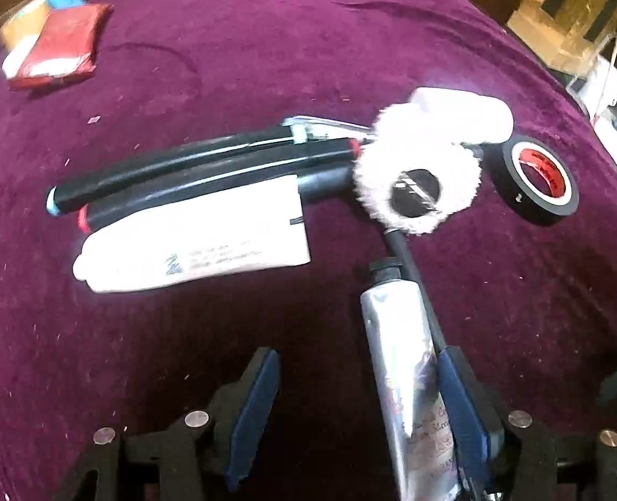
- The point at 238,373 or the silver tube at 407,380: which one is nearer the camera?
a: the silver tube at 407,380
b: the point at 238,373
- a
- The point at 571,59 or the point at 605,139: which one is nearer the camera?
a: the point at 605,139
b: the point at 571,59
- b
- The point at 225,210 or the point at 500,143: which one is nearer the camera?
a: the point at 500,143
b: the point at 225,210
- b
